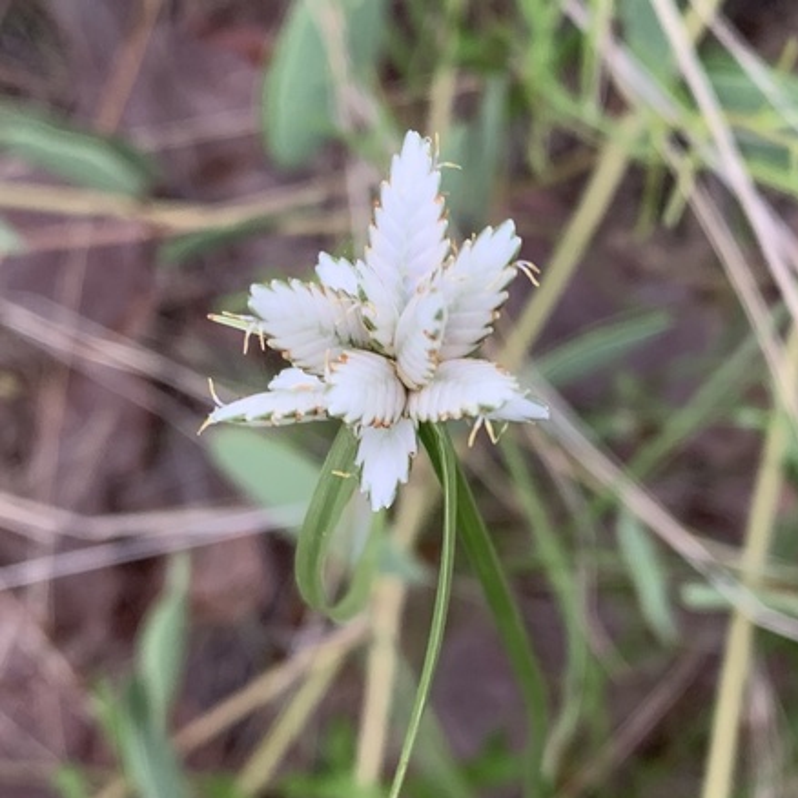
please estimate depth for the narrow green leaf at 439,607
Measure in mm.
132
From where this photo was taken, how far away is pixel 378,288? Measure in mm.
128
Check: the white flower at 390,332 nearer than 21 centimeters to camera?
Yes
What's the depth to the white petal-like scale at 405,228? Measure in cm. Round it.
13
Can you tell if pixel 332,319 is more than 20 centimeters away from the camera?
No
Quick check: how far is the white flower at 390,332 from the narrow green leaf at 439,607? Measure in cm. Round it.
2
